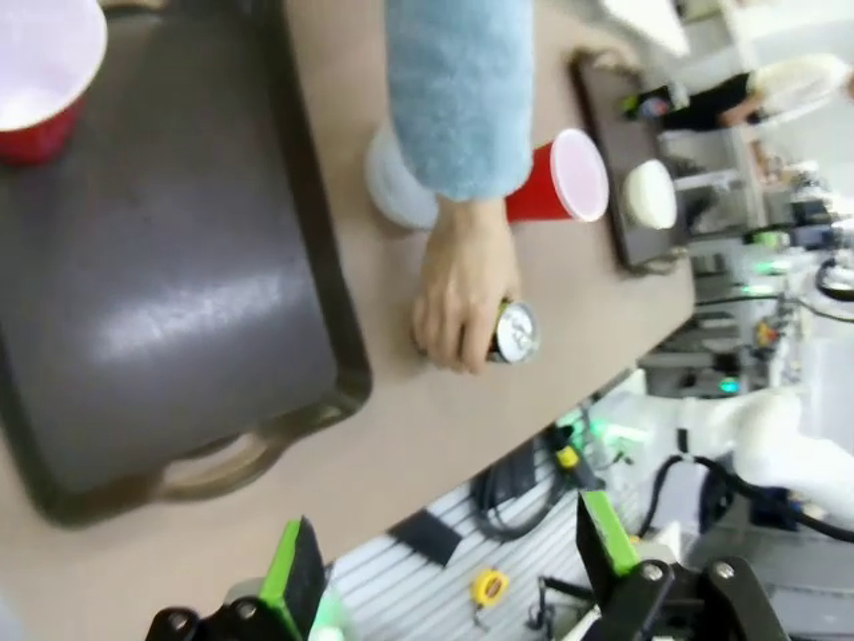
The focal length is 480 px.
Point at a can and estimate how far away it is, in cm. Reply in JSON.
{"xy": [514, 343], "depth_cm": 39.4}
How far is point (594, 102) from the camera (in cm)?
68.1
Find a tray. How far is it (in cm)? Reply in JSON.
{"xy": [179, 317], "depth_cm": 33.3}
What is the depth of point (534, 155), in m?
0.476
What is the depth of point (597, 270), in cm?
71.1
